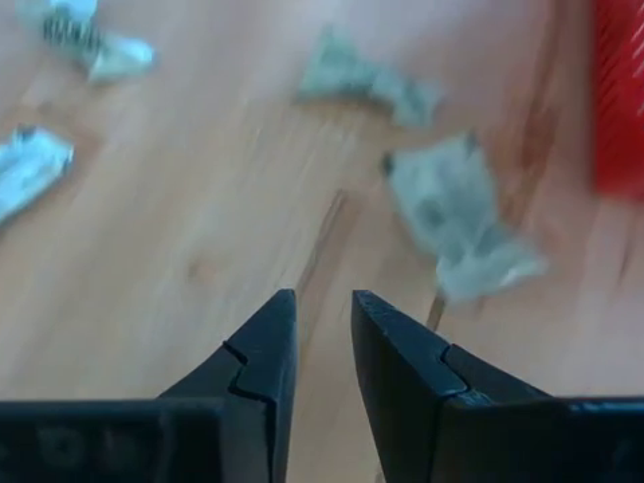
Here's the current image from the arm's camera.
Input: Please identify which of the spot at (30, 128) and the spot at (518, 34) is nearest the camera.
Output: The spot at (30, 128).
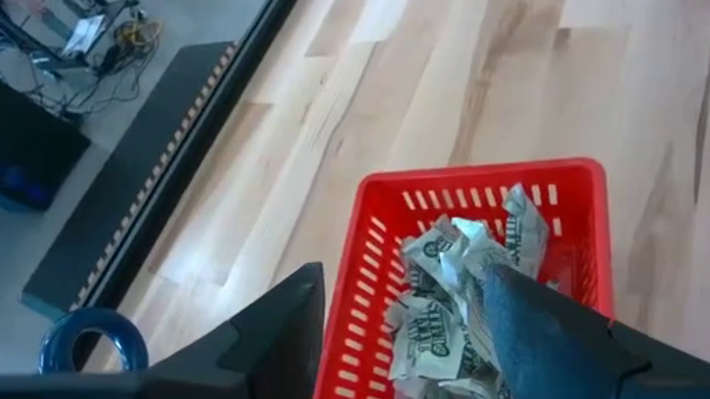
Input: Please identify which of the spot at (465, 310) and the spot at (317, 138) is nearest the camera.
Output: The spot at (465, 310).
